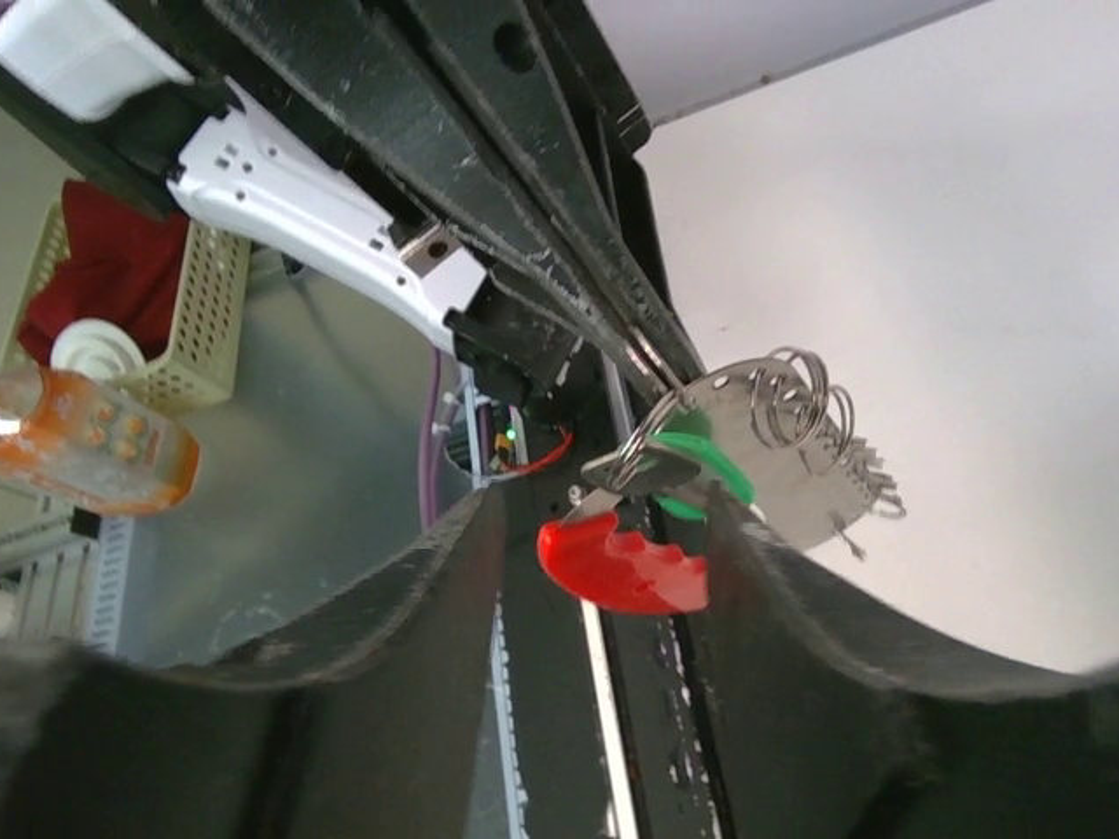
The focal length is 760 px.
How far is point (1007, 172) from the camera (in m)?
0.556
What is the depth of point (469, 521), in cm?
12.2
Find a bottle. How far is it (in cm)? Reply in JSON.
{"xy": [55, 432], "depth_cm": 54.9}
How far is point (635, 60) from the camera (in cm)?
69.5
